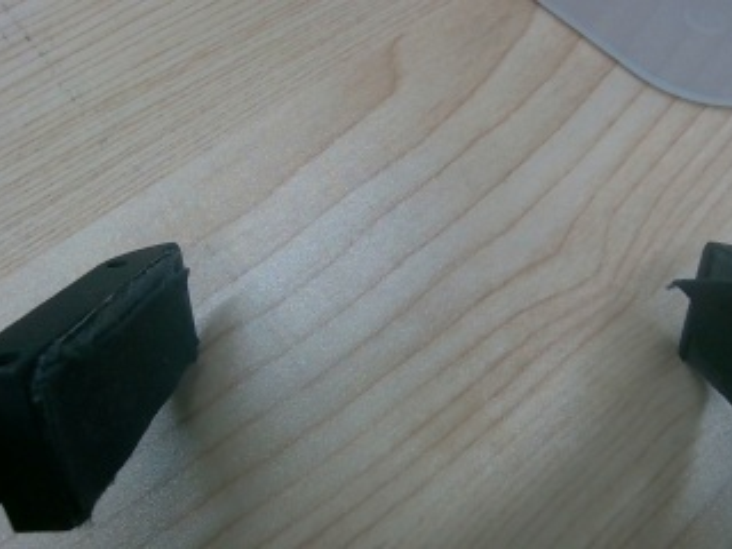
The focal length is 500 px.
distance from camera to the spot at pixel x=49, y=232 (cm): 11.0
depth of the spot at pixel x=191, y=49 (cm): 12.8
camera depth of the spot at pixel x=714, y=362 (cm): 7.5
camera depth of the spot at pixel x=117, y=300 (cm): 7.0
